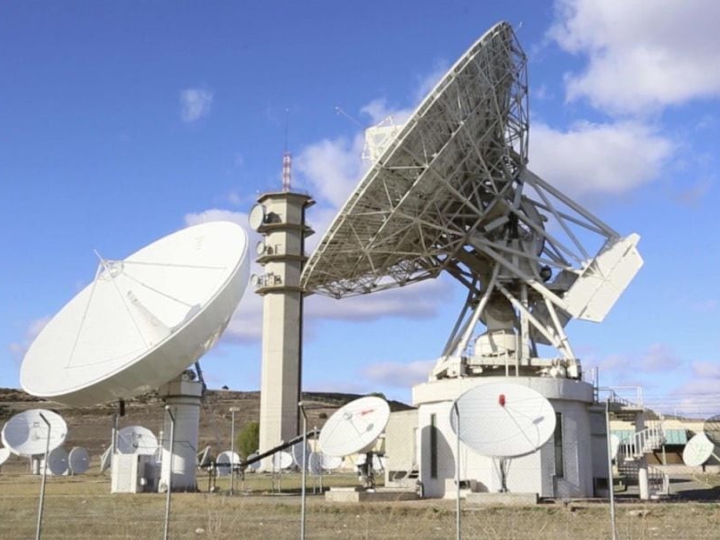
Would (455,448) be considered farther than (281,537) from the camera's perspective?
Yes

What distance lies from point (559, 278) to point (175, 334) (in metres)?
14.9

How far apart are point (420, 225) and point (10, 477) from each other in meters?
37.5

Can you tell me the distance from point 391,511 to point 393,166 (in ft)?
37.3

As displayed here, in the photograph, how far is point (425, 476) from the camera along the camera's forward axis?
113 feet

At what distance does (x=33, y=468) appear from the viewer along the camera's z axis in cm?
5903

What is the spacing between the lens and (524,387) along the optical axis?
28297 mm

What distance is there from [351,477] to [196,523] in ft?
110

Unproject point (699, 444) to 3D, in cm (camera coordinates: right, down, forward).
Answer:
(1973, 1010, 5154)

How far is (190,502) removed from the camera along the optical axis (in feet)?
102

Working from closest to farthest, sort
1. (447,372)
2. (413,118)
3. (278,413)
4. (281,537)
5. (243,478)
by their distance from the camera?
(281,537), (413,118), (447,372), (243,478), (278,413)

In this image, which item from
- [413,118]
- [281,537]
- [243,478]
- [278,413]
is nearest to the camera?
[281,537]

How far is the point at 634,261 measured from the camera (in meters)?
33.0

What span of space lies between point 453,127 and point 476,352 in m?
10.1

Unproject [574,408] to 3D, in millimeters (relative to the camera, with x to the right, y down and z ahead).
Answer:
(8044, 5194, 33497)

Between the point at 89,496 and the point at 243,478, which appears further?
the point at 243,478

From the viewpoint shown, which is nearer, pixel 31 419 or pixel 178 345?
pixel 178 345

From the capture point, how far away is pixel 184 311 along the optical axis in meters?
33.1

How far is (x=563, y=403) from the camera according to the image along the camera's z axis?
109ft

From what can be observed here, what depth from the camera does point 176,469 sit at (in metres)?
39.7

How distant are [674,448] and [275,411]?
35.3 m

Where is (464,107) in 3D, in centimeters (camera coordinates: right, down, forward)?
(357, -555, 3055)

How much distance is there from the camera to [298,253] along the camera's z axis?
72176 millimetres
